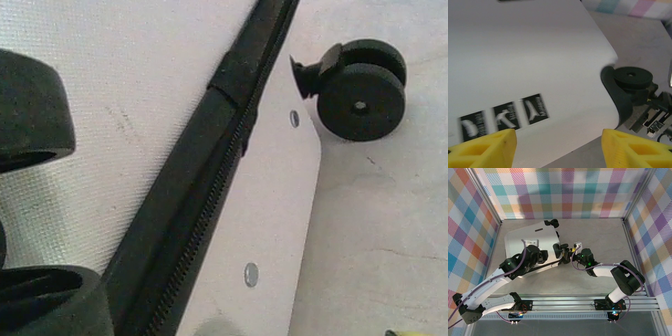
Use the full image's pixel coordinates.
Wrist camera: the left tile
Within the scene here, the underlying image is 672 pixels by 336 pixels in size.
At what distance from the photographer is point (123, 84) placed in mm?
137

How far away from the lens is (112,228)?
0.119 m

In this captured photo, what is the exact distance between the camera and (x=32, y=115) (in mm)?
62

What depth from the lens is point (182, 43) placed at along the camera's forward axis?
16.4cm

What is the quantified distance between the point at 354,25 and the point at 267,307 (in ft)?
1.098

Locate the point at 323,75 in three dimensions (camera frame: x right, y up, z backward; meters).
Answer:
(0.066, 0.061, -0.289)

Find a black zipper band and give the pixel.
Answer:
(200, 212)

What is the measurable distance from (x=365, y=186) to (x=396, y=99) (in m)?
0.057

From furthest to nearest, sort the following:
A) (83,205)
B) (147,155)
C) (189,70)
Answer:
(189,70) > (147,155) > (83,205)

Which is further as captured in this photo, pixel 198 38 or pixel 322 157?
pixel 322 157

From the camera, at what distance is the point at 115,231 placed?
119 mm

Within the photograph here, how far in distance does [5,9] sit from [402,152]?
248mm

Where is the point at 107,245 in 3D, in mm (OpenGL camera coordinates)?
(-31, -21, -116)

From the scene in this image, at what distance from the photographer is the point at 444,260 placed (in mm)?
220

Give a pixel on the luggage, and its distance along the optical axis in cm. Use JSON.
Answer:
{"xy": [101, 36], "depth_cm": 13.6}

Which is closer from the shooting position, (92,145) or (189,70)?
(92,145)

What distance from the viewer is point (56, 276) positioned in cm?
7.2

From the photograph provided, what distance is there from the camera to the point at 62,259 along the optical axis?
104mm

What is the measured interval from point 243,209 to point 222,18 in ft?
0.269
